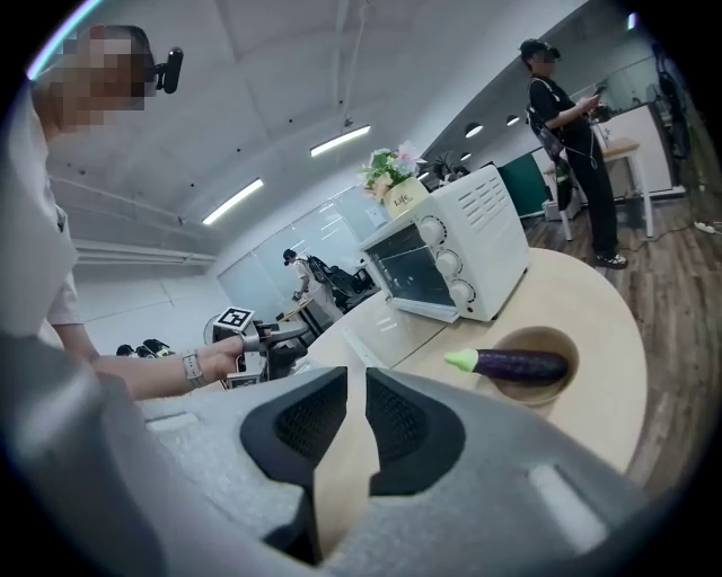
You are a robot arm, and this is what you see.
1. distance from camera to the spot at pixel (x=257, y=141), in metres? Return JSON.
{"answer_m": 2.343}
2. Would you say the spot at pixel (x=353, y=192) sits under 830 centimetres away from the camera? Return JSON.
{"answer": true}
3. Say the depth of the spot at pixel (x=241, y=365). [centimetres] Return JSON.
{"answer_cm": 25.4}
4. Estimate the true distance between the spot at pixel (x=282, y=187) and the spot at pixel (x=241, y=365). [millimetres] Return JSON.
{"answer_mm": 4451}
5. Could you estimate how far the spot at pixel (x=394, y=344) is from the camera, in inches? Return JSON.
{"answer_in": 17.2}
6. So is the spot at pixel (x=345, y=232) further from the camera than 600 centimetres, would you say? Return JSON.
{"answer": false}
